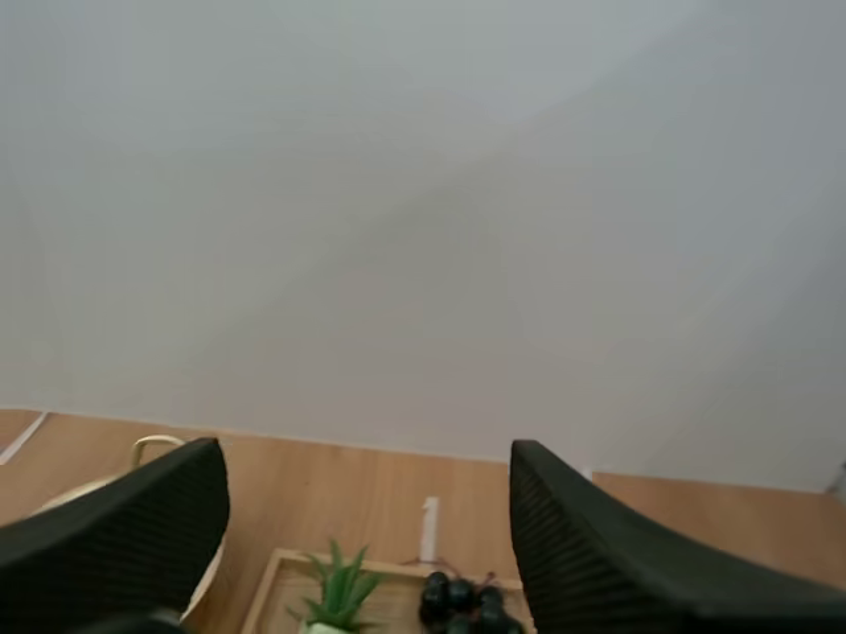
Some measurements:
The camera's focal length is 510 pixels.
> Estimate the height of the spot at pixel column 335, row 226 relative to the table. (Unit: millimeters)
260 millimetres
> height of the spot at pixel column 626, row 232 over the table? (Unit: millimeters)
274 millimetres
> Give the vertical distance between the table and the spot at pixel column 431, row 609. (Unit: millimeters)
44 millimetres
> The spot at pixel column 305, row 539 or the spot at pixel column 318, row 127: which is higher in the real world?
the spot at pixel column 318, row 127
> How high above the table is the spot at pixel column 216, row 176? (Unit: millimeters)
296 millimetres
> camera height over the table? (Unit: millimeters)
428 millimetres
